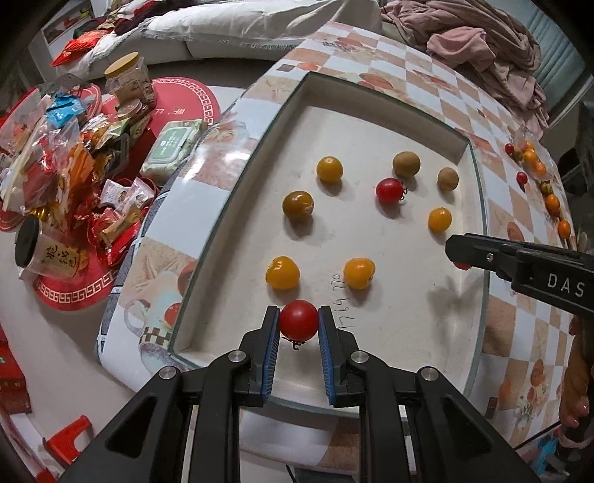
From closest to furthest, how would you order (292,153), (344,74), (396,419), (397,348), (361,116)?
(396,419) < (397,348) < (292,153) < (361,116) < (344,74)

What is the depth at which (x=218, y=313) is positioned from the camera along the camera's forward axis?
0.486ft

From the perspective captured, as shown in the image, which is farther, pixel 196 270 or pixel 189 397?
pixel 196 270

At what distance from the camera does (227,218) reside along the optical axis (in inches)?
5.78

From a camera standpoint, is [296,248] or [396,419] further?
[296,248]

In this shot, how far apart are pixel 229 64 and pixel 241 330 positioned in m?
1.567

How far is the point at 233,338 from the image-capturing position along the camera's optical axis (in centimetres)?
14.4

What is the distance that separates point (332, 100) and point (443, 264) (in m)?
0.211

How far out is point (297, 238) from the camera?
16.8 centimetres

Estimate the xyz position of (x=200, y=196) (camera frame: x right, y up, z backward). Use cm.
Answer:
(-8.4, 4.8, -17.7)

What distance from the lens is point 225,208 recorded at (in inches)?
5.53

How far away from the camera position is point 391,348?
150 mm

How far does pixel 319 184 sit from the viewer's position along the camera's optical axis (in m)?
0.184

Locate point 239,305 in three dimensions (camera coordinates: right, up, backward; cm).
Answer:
(-4.1, -3.5, -15.1)

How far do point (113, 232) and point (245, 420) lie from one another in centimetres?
37.0

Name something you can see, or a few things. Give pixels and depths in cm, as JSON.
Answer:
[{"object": "white tray", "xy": [464, 297], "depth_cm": 16.4}, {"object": "red tomato", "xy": [299, 320], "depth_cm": 11.0}]

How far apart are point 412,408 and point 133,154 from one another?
0.537 metres

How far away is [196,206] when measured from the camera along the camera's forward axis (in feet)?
0.571
